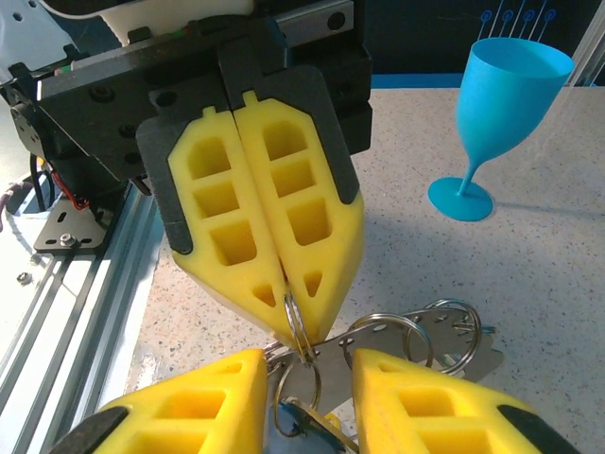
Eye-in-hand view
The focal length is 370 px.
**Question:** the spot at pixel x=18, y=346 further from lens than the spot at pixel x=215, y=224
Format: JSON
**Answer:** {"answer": true}

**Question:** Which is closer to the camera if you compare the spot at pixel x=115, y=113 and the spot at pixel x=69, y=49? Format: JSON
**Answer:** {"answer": "spot at pixel x=115, y=113"}

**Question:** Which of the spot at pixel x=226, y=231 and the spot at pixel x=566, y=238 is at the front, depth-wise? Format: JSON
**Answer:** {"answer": "spot at pixel x=226, y=231"}

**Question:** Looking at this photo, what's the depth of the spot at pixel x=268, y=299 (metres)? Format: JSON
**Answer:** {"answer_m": 0.093}

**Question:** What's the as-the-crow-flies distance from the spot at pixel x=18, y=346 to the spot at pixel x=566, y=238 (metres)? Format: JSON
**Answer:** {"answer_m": 0.536}

